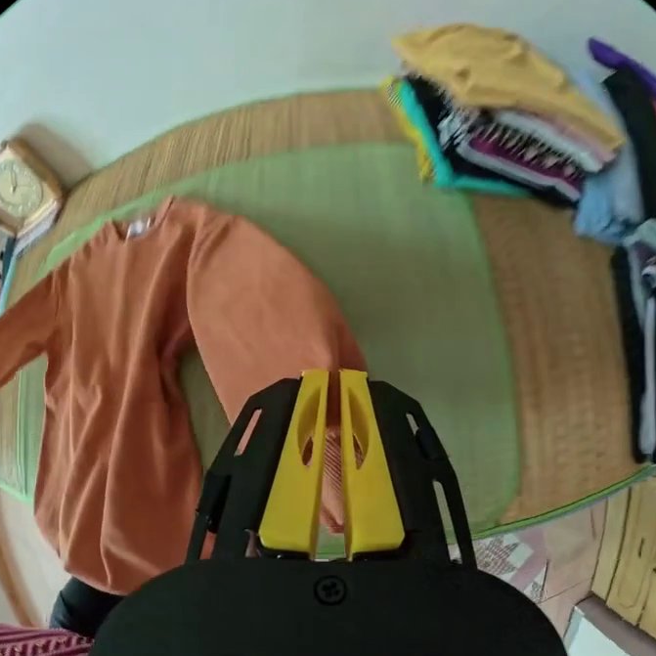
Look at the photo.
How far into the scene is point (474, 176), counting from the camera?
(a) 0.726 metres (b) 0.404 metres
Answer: (b)
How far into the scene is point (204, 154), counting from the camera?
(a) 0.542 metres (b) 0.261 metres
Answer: (a)
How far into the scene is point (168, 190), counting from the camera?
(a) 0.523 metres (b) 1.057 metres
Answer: (a)
